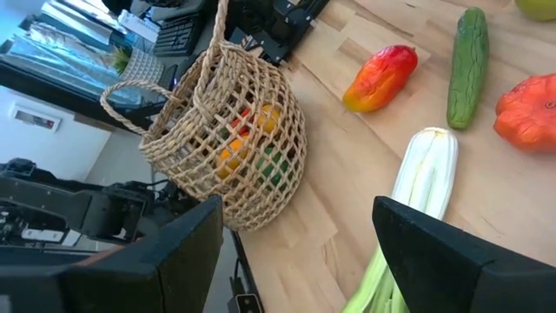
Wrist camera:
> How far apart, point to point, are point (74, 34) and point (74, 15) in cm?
29.3 cm
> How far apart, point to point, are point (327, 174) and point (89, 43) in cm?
544.5 cm
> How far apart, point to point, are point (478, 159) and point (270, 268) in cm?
35.2 cm
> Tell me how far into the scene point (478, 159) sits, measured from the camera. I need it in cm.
32.1 cm
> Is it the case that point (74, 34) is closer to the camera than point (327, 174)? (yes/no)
No
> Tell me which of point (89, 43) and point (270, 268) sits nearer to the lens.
Point (270, 268)
